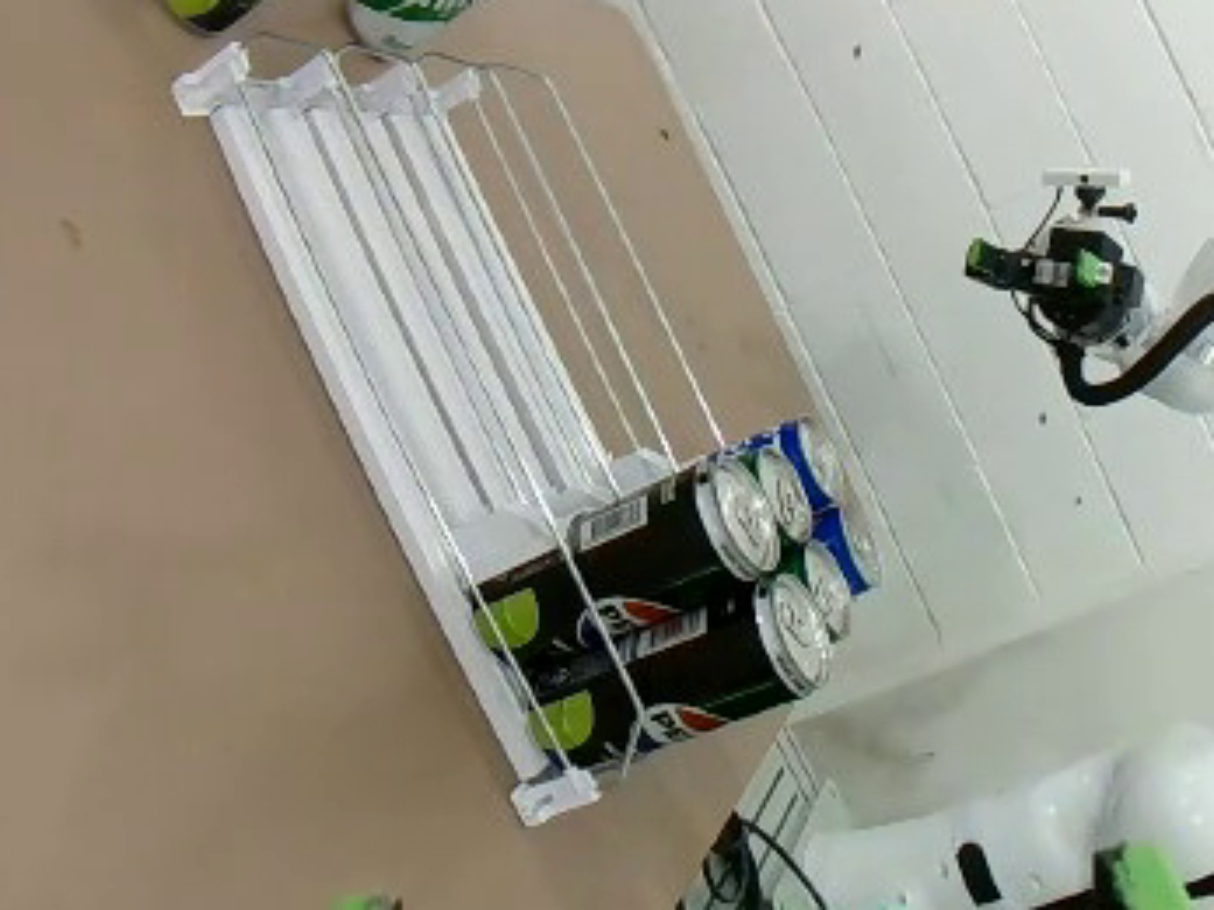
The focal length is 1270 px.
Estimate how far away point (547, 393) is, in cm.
71.9
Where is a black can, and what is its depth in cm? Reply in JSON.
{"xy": [743, 656], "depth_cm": 52.9}
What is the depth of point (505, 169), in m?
0.78
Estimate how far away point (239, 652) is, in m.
0.44
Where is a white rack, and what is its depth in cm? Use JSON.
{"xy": [355, 166], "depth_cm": 61.2}
